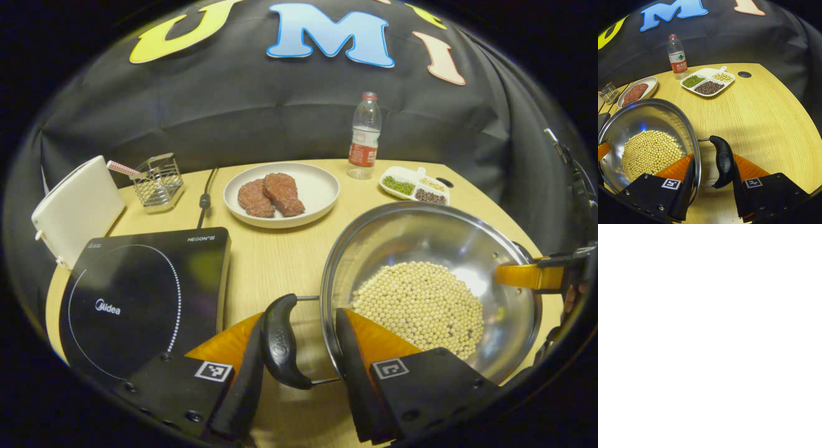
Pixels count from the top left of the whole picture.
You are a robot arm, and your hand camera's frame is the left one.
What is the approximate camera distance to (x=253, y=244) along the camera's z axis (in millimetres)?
294

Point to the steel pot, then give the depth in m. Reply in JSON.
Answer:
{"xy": [430, 249], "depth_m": 0.233}

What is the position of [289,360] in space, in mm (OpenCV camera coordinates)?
(-6, 93, 92)

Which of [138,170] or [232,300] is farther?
[138,170]

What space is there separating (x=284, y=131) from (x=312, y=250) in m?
0.391

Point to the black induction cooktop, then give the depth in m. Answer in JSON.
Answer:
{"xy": [143, 292], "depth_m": 0.155}

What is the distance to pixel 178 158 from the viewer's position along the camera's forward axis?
1.554 feet

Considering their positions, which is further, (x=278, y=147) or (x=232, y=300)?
(x=278, y=147)

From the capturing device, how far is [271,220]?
0.287m

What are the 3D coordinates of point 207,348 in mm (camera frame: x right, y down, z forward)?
(-52, 81, 83)

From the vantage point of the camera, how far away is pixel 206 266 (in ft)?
0.633

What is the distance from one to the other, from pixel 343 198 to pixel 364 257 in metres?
0.204

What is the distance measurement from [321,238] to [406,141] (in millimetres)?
509

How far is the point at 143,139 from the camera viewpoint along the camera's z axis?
39.0 cm

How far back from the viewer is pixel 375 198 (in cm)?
38.8

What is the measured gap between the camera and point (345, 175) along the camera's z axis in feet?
1.538

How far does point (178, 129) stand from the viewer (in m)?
0.415

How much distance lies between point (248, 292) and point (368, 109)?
0.444 metres

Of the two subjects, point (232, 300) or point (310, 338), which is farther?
point (232, 300)

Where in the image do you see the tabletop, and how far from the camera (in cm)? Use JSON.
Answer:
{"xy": [274, 261], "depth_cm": 26.8}
